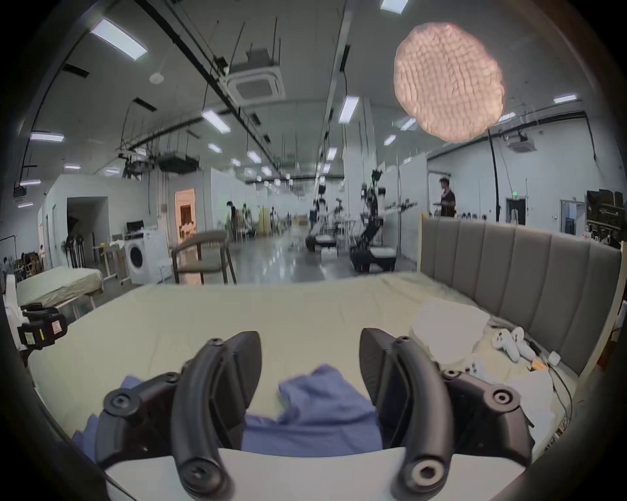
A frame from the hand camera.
In camera coordinates, the point at (150, 276) has a depth of 2.1 m.
From where the picture was taken, the point at (284, 271) is about 3.0 m away.
Of the point at (167, 281) and the point at (331, 385), the one farther from the camera is the point at (167, 281).
